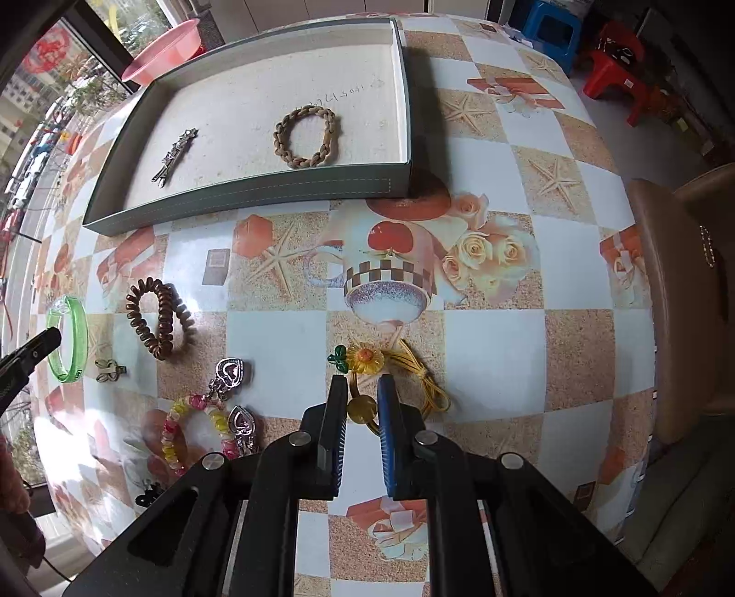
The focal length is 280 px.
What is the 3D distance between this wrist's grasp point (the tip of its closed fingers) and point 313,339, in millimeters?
47

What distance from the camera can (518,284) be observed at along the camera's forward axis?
0.498 ft

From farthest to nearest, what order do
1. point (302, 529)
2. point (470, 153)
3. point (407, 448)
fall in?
point (470, 153) → point (302, 529) → point (407, 448)

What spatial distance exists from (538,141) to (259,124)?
0.747 ft

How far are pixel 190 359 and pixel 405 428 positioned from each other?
0.155 m

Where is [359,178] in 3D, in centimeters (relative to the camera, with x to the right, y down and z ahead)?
(0.0, -7.5, 14.3)

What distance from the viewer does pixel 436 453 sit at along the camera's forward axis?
0.221 ft

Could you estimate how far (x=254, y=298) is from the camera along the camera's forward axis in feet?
0.548

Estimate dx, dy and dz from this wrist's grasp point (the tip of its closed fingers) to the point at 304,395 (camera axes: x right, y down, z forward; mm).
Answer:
(-33, 11, 27)

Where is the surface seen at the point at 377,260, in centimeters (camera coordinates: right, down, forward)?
(1.0, -3.1, 16.3)

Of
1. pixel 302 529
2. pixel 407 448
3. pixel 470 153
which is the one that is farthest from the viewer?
pixel 470 153

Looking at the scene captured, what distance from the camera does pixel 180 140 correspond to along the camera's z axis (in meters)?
0.182

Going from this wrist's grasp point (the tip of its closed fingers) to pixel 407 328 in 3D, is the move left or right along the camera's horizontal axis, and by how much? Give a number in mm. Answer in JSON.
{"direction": "right", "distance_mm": 25}

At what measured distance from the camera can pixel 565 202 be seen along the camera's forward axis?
0.155m

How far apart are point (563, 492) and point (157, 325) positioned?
0.318 metres

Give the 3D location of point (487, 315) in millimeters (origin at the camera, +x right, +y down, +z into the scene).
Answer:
(74, 1, 152)

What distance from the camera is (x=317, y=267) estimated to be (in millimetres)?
165

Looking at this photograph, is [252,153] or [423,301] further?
[252,153]

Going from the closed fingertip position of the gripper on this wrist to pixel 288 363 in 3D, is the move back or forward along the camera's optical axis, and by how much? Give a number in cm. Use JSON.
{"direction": "forward", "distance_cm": 3.0}

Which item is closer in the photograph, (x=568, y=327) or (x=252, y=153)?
(x=568, y=327)

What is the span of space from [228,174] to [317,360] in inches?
6.02

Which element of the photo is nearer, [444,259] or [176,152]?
[444,259]

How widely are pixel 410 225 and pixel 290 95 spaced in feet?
0.531

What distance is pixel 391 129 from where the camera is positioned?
0.171 meters

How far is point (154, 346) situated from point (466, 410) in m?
0.209

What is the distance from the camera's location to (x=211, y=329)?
167mm

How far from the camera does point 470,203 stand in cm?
16.2
